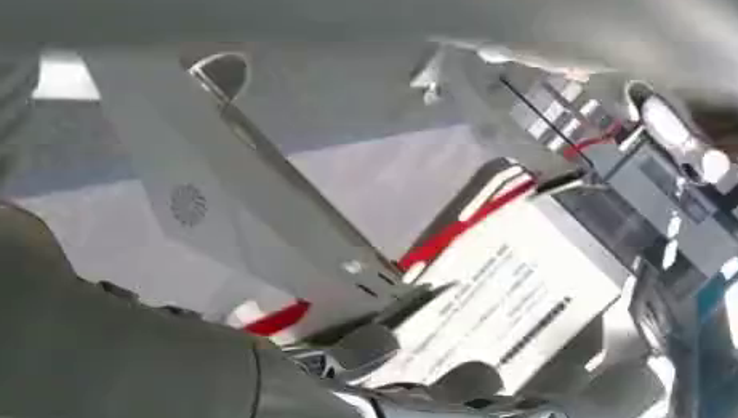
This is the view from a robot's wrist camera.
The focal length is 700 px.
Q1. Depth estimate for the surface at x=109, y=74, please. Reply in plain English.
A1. Somewhere near 160 cm.

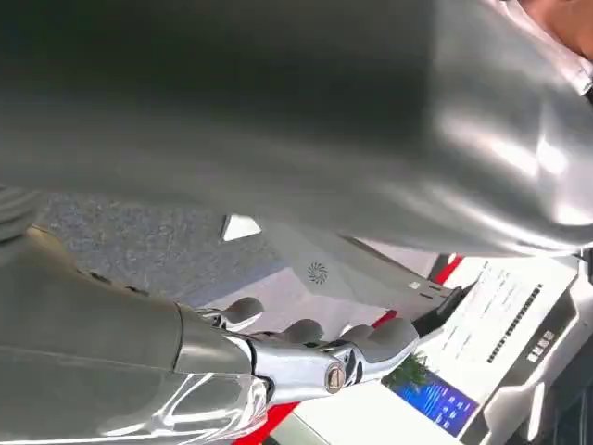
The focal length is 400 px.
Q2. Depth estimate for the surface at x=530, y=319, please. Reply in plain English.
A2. Somewhere near 546 cm.

